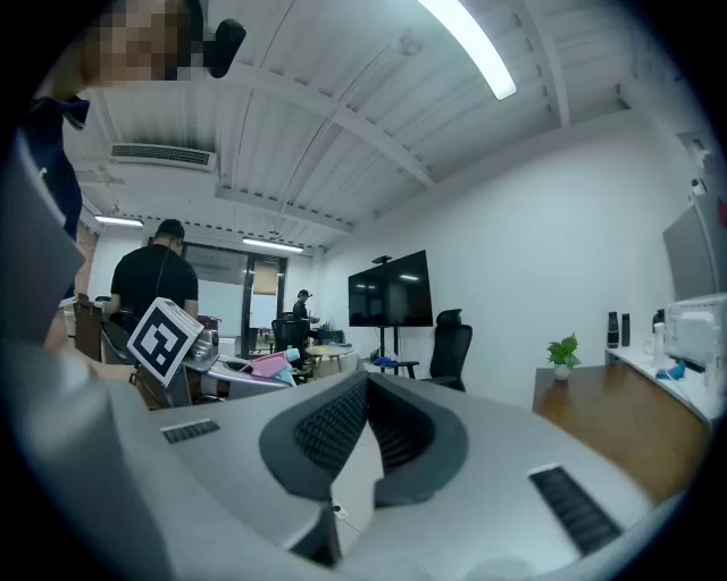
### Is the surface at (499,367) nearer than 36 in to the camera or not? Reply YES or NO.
NO

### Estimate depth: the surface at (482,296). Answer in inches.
53

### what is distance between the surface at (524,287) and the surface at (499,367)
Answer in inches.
27

